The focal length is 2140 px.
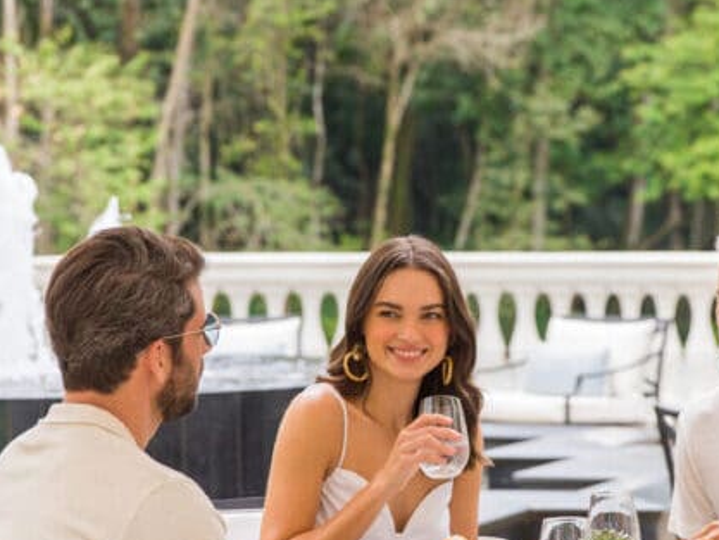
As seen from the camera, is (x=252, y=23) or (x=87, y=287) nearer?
(x=87, y=287)

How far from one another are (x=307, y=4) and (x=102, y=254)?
25.3 m

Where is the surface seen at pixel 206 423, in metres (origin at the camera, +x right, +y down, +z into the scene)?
(-0.59, 0.59, 8.21)

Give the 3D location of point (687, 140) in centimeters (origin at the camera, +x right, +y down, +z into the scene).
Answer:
(439, -173, 2863)

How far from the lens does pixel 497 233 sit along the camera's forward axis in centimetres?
3042

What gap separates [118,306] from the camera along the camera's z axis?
3.13 metres

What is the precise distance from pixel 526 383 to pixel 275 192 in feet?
59.1

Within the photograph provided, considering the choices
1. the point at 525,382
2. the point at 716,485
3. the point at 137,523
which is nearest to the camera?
the point at 137,523

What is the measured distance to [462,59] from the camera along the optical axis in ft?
90.8

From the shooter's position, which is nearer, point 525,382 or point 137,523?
point 137,523

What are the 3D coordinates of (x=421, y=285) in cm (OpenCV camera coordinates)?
(13, 3, 447)

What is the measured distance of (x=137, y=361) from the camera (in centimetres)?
315

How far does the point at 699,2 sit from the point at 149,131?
7.93m

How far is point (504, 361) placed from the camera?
12698mm

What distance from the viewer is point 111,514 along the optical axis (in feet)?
9.93

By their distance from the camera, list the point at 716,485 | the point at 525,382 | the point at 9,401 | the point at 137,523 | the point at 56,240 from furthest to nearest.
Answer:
the point at 56,240
the point at 525,382
the point at 9,401
the point at 716,485
the point at 137,523

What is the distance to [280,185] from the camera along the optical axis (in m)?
28.8

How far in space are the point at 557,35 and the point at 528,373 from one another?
717 inches

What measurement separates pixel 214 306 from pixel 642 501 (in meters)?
6.94

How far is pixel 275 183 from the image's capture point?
94.6ft

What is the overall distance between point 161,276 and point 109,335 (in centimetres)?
11

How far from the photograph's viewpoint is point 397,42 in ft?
91.7
